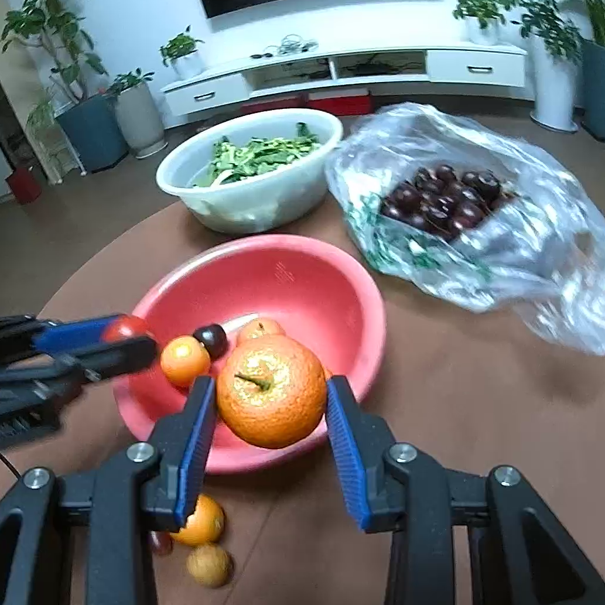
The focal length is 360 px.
| the orange at (269,383) real width | 3.5 centimeters |
| the white tub at (266,201)–the bag at (546,256) distance | 26.9 centimeters |
